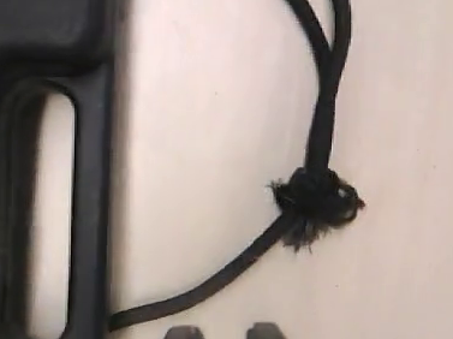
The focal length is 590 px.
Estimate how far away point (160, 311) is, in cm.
24.1
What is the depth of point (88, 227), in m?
0.210
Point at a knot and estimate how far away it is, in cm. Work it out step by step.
Pixel: (319, 201)
Edge pixels: (295, 171), (328, 230)
Apparent size = √((328 − 295)² + (230 − 171)²) = 68 px
Physical size ≈ 2.8 cm
Depth = focal length × physical size / apparent size = 590 × 2.8 / 68 = 24.3 cm
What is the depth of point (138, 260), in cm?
24.3
